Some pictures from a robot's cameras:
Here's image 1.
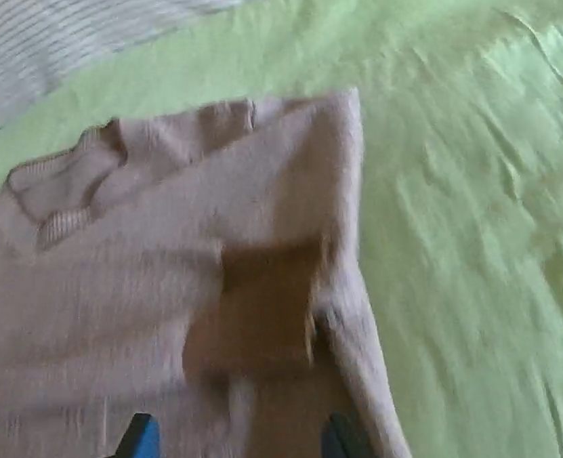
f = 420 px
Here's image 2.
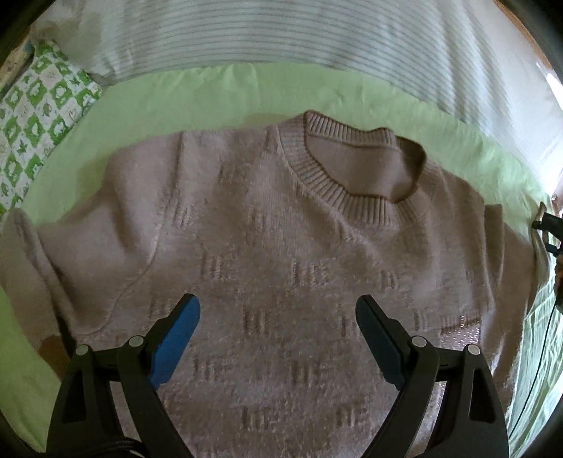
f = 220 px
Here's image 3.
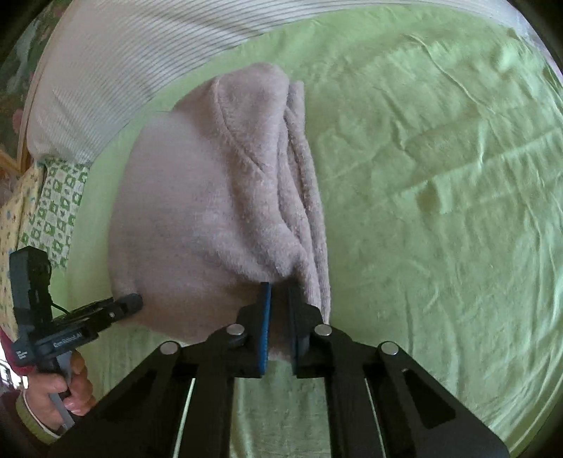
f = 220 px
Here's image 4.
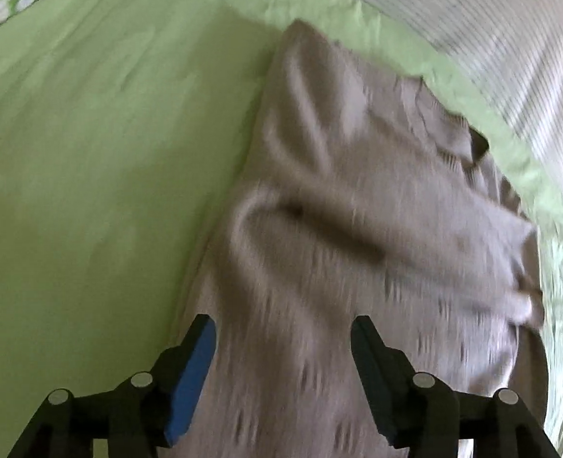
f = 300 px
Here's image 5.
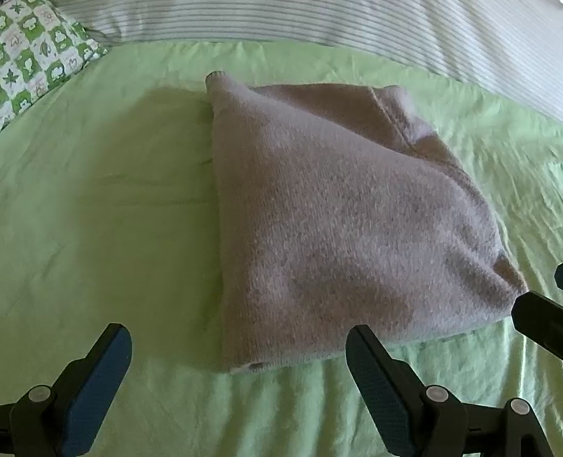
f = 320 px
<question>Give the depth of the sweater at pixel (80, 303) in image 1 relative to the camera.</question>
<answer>0.253 metres.</answer>
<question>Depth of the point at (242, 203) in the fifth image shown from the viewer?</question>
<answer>0.201 metres.</answer>
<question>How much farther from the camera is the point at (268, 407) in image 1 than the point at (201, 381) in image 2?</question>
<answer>0.070 metres.</answer>
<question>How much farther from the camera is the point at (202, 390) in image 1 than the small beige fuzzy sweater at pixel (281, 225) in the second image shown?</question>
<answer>0.041 metres.</answer>
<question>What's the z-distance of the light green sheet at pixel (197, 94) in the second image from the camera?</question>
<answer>0.203 metres.</answer>
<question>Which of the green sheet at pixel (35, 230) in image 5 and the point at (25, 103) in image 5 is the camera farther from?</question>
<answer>The point at (25, 103) in image 5.</answer>
